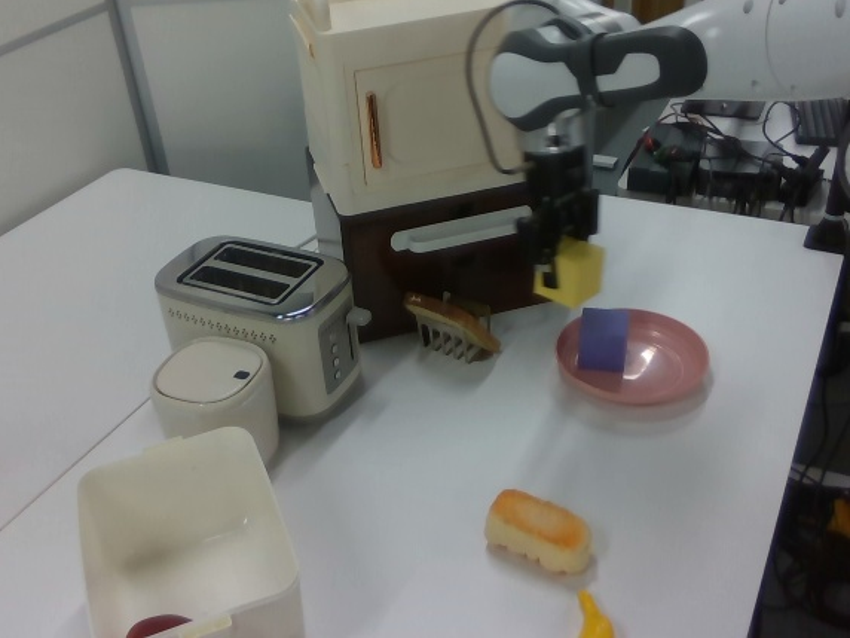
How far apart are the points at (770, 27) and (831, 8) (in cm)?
5.1
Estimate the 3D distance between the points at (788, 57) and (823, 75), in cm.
3.0
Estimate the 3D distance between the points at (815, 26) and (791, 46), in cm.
2.4
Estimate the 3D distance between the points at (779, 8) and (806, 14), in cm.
2.6
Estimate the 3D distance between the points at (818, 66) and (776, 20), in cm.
5.0
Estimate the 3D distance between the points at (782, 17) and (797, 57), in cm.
3.4
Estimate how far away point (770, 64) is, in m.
0.73
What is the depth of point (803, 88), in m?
0.72
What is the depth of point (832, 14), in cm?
67.5
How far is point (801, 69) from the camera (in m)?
0.71
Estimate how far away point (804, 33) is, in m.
0.69
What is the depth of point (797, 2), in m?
0.70
